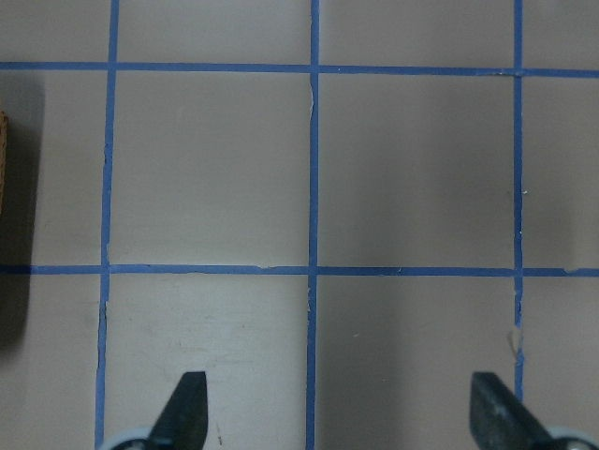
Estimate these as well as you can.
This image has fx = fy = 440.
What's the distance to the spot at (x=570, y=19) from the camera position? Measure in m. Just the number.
0.501

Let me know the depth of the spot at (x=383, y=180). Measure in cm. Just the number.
50.4

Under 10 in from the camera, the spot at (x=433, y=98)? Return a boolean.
False

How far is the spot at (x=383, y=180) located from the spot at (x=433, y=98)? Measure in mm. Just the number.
109

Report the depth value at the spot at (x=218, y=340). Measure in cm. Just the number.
50.2

